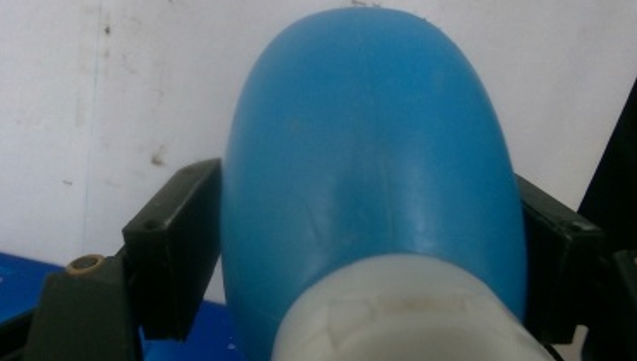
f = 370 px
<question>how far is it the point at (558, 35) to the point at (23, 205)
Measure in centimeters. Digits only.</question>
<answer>32.8</answer>
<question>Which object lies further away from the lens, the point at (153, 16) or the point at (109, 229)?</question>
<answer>point at (109, 229)</answer>
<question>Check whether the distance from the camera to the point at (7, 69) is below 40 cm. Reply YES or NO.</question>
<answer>YES</answer>
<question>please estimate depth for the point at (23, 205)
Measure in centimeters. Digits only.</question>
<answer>22.3</answer>
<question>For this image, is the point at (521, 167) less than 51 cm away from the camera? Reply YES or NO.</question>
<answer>YES</answer>
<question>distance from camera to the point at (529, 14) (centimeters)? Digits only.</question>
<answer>20.1</answer>
